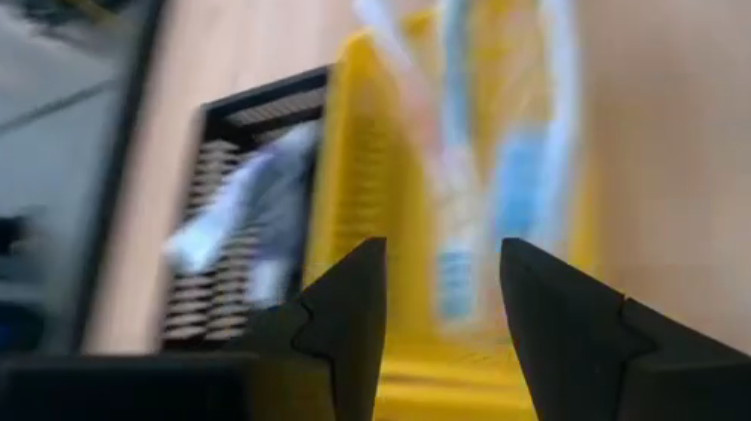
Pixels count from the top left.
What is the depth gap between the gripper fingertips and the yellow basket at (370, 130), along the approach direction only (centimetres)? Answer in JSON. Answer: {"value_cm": 13.7}
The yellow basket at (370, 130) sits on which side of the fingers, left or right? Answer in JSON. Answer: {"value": "left"}
